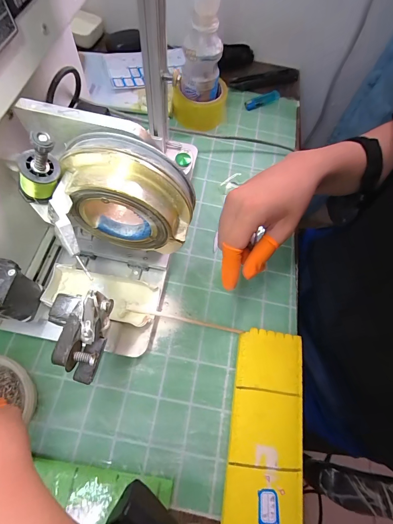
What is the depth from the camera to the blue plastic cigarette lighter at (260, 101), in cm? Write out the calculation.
Edge pixels: (244, 106), (279, 94)
Physical span parallel to the image plane ≈ 7.5 cm
Span in pixels = √((279 − 244)² + (106 − 94)²) = 37 px
Focal length ≈ 260 px
Depth = focal length × physical span ÷ span in pixels = 260 × 7.5 ÷ 37 = 52.7 cm
